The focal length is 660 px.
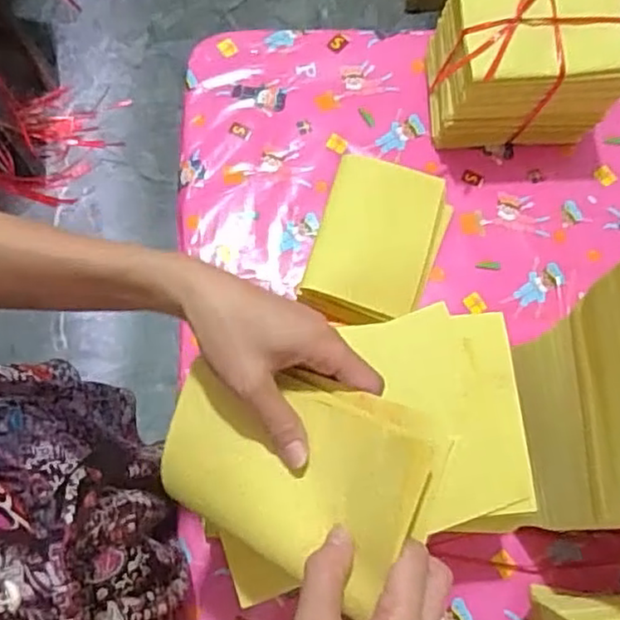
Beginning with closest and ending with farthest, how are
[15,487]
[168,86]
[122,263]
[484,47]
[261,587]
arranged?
1. [15,487]
2. [122,263]
3. [261,587]
4. [484,47]
5. [168,86]

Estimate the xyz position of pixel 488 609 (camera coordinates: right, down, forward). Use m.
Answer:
(0.160, 0.269, 0.593)

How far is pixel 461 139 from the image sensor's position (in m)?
0.705

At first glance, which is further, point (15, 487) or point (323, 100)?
point (323, 100)

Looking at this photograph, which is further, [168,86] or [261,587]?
[168,86]

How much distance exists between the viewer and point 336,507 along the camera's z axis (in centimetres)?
37.0

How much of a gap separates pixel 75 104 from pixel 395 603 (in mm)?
1479

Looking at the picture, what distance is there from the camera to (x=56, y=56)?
62.78 inches

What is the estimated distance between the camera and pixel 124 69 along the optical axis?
5.150 ft

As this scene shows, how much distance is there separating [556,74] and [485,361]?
0.284 metres

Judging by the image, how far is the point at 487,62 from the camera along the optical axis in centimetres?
60.3

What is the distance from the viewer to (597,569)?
1.984ft

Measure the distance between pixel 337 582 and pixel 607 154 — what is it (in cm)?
58.4

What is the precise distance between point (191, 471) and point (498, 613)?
0.353 metres

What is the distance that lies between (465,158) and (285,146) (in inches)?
7.67

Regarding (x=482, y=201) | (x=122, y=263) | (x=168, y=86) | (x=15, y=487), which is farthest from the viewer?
(x=168, y=86)

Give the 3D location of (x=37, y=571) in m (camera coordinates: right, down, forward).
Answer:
(-0.128, 0.123, 0.306)

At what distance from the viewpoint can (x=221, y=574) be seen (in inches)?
23.05

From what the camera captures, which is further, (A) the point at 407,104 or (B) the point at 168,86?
(B) the point at 168,86

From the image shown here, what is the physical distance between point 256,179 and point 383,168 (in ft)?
0.441

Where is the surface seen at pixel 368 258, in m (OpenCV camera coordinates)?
(0.058, -0.052, 0.663)

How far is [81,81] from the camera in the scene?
1.569 m

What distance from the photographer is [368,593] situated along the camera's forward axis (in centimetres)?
34.4
